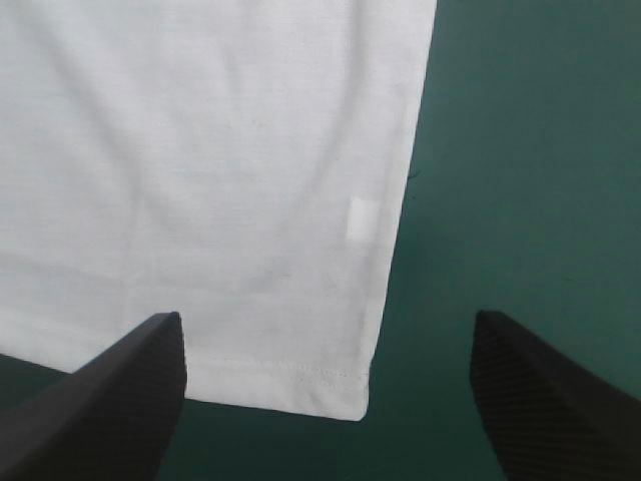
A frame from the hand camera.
**What lateral correction lines the TCP up with the cloth near (x=205, y=154) (inches)?**
2.2 in to the left

**Up or down from the gripper's aim in the wrist cam: how far to the cloth near (x=205, y=154) (inches)?**
0.7 in up

**How far in the gripper's pointing direction does the cloth near (x=205, y=154) lie beyond the fingertips (inches)?**
5.0 in

